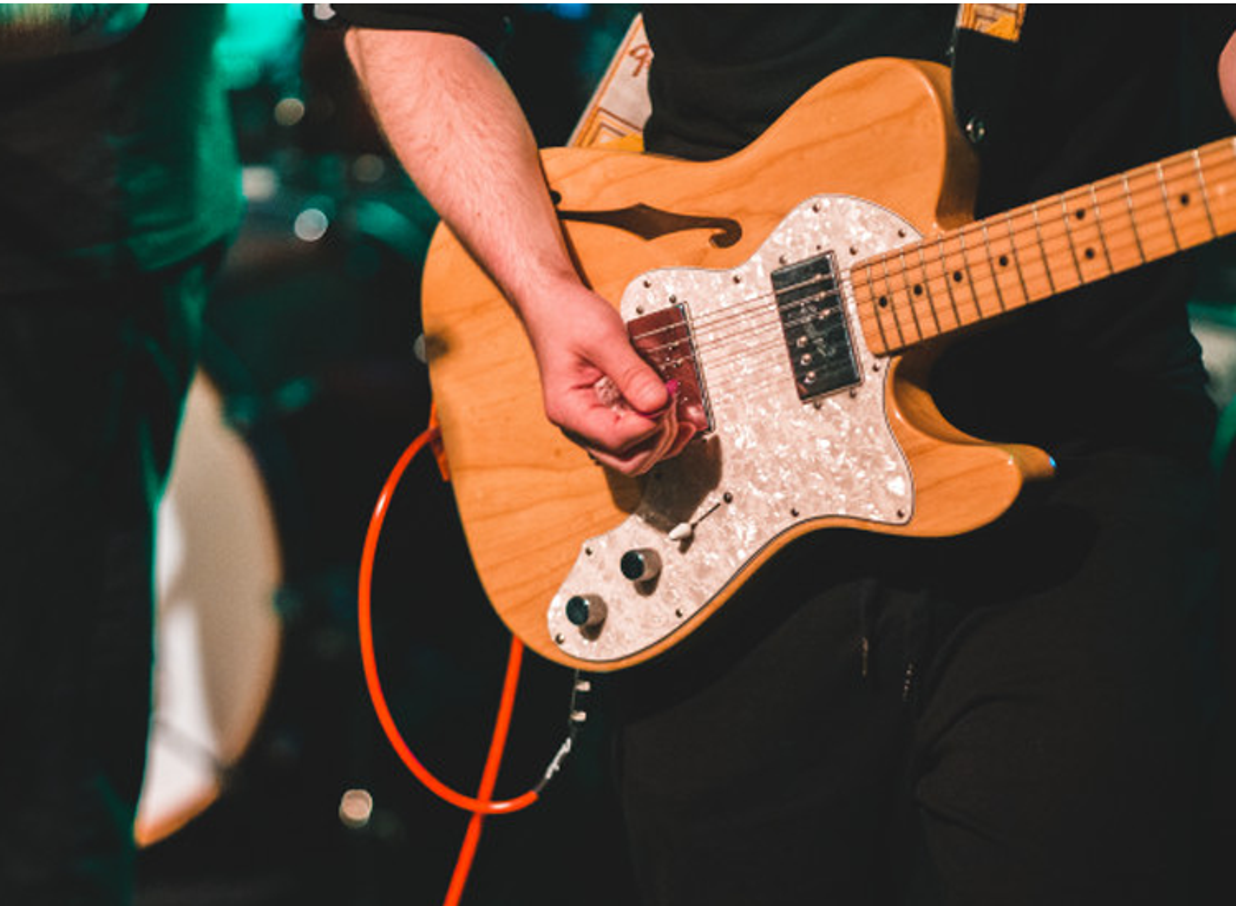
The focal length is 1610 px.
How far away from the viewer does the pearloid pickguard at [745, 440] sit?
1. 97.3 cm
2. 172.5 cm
1
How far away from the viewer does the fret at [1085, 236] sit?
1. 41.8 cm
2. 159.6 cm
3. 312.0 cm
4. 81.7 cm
4
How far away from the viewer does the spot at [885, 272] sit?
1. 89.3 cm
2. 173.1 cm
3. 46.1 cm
1
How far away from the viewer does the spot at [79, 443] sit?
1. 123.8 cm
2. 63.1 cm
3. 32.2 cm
1
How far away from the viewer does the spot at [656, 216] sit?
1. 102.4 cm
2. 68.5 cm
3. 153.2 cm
1
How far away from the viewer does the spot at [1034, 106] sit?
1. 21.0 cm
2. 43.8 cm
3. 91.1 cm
3
